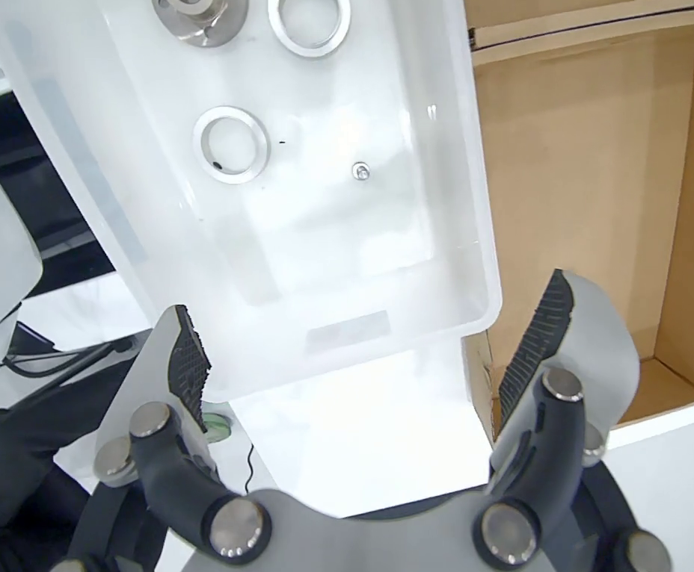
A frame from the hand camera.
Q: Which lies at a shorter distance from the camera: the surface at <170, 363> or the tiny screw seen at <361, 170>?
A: the surface at <170, 363>
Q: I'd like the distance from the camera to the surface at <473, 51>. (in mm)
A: 174 millimeters
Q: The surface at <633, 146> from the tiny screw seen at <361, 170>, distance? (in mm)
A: 219 millimeters
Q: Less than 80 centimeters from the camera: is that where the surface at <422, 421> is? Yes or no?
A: yes
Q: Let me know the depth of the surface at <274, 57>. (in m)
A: 0.231 meters
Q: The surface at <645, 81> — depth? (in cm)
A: 23.6 centimeters
